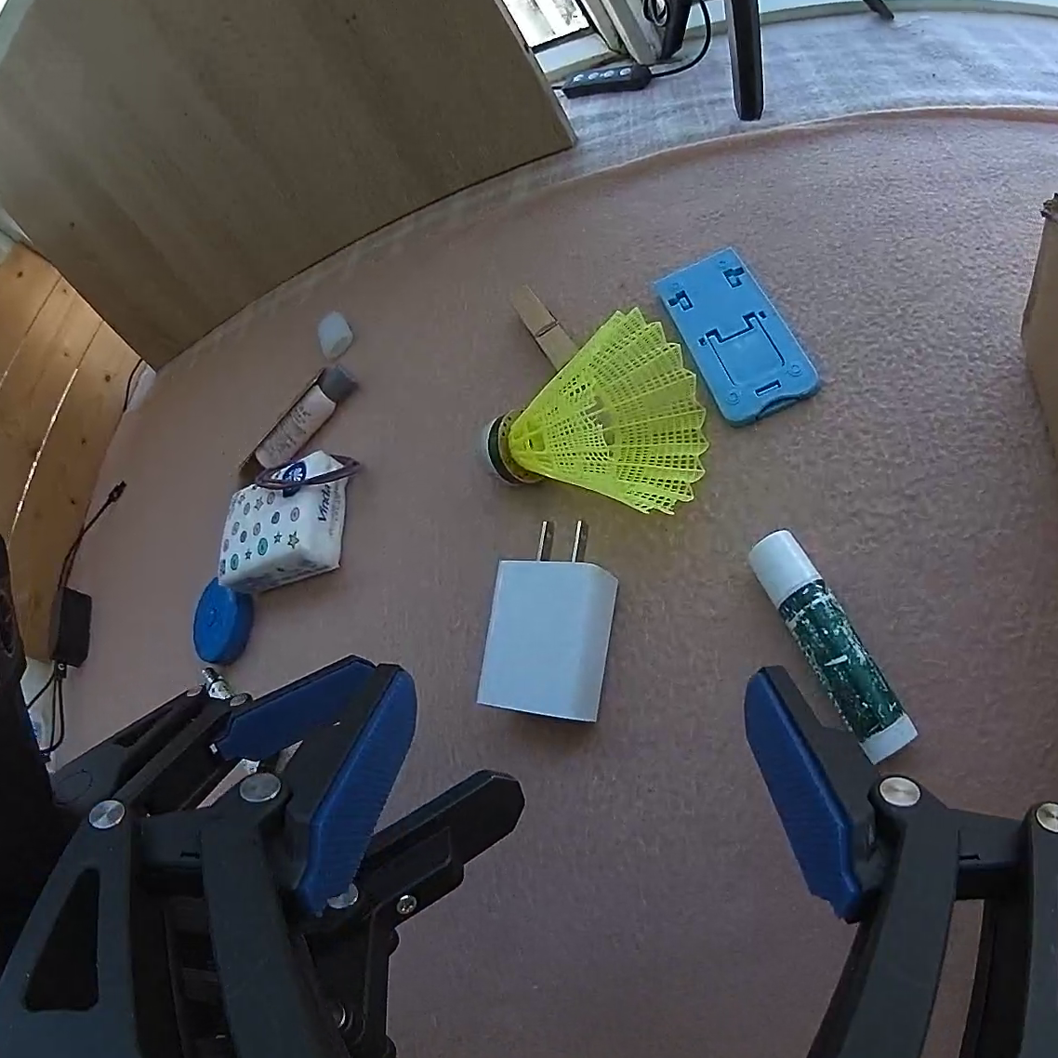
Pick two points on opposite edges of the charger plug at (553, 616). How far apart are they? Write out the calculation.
Actual span ≈ 3.7 cm
Endpoints: (492, 607), (610, 626)
Span in pixels = √((610 - 492)² + (626 - 607)²) = 120 px
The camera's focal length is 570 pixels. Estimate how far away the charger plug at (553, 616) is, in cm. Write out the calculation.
Depth = focal length × actual span / span in pixels = 570 × 3.7 / 120 = 17.6 cm
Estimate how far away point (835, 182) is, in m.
0.205
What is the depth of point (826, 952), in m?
0.114
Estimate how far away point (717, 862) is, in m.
0.138
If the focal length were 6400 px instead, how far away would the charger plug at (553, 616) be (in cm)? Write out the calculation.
Depth = focal length × actual span / span in pixels = 6400 × 3.7 / 120 = 197.3 cm
